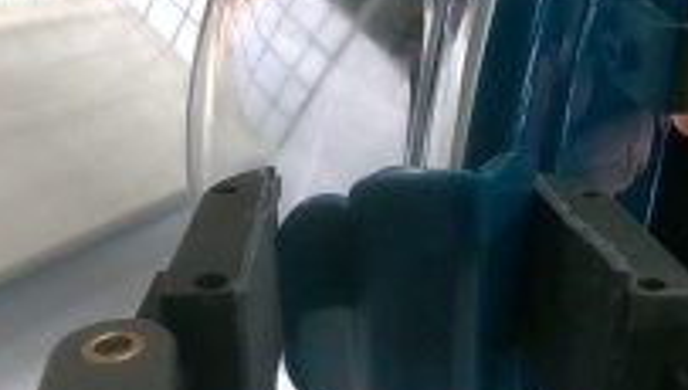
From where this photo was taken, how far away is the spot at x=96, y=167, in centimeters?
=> 37.0
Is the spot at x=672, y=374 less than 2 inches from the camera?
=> no
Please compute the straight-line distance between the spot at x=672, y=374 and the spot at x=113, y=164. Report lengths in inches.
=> 13.3
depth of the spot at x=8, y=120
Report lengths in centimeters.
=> 36.1
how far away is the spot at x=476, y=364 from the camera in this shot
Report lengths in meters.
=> 0.104
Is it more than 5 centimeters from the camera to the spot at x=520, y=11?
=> yes
